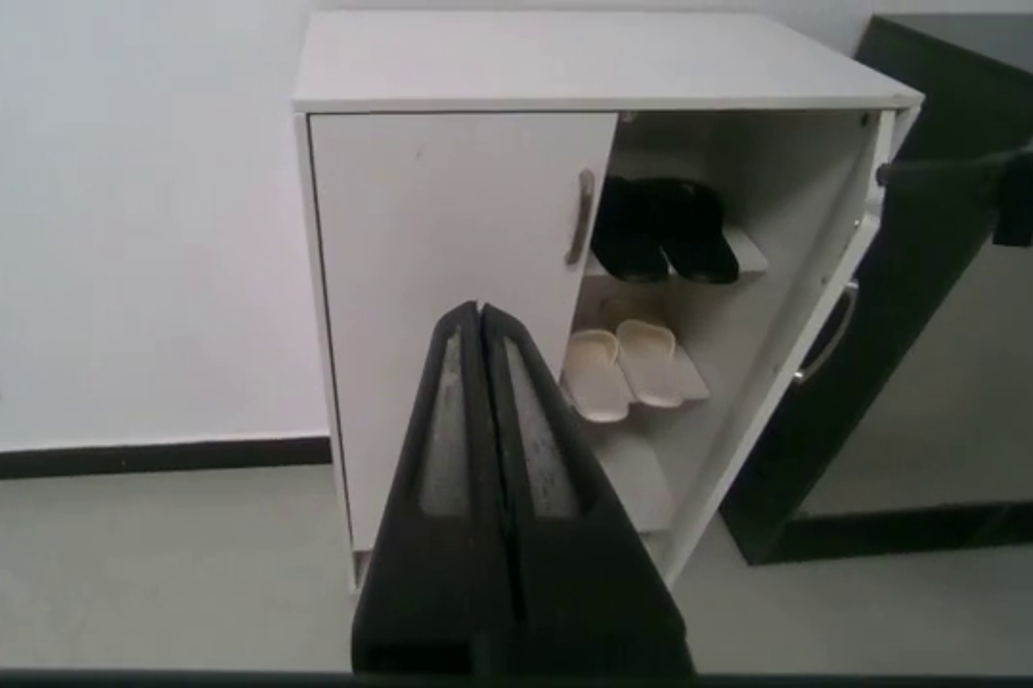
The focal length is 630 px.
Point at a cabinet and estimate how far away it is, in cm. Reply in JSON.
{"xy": [586, 56], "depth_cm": 59.4}
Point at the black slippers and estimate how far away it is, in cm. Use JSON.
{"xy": [672, 226], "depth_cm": 77.6}
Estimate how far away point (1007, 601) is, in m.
1.091
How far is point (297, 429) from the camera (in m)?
1.165
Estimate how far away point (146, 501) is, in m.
1.150
